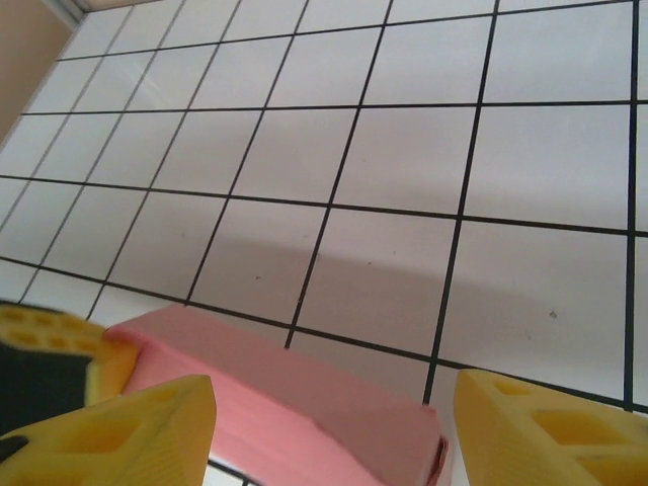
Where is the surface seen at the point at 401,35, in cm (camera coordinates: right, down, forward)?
(7.3, -19.7, 37.1)

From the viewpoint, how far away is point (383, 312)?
10.64 inches

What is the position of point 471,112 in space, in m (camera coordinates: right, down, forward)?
(0.116, -0.105, 0.312)

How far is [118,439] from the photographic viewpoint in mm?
72

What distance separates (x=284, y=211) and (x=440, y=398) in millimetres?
185

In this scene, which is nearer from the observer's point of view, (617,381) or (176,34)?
(617,381)

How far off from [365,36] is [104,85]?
0.349 m

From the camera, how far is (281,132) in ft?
1.219

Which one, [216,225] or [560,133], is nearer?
[560,133]

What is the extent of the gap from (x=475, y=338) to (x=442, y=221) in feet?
0.276

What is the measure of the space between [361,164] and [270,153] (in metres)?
0.091

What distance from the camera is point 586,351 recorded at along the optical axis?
0.728ft

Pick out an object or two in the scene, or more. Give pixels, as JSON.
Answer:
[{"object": "paper box", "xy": [253, 365]}]

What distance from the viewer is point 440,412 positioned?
235 mm

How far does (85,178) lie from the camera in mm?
445

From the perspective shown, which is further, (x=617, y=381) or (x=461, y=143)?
(x=461, y=143)

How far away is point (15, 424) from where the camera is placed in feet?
0.459

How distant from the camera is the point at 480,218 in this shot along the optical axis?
0.899 feet
